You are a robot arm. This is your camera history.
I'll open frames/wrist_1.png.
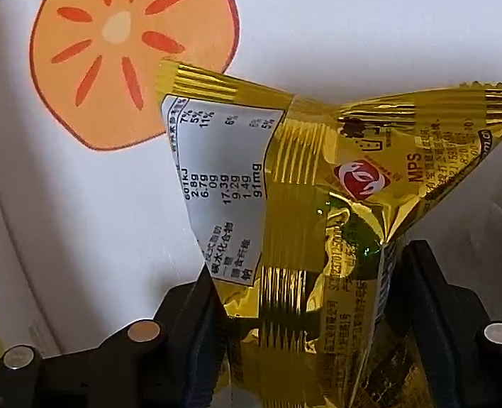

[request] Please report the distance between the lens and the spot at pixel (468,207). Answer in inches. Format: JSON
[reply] {"value_in": 4.7}
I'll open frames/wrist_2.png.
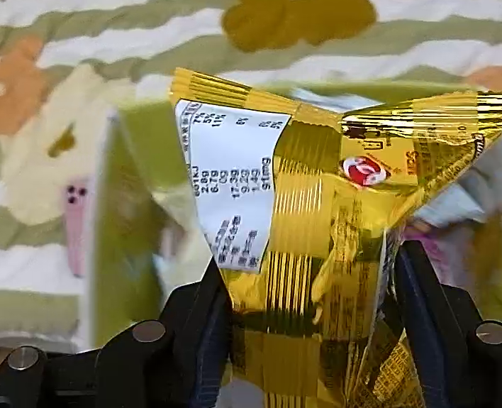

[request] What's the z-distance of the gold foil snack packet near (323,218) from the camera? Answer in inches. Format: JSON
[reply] {"value_in": 3.6}
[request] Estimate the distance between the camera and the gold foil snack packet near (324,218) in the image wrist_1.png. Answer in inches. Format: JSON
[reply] {"value_in": 3.3}
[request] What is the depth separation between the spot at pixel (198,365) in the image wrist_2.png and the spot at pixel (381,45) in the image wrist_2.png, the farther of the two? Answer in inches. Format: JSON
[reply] {"value_in": 20.8}
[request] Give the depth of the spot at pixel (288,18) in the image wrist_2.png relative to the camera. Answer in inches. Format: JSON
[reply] {"value_in": 25.2}
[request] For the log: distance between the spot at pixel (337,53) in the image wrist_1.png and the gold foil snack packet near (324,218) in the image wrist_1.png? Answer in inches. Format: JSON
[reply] {"value_in": 2.5}
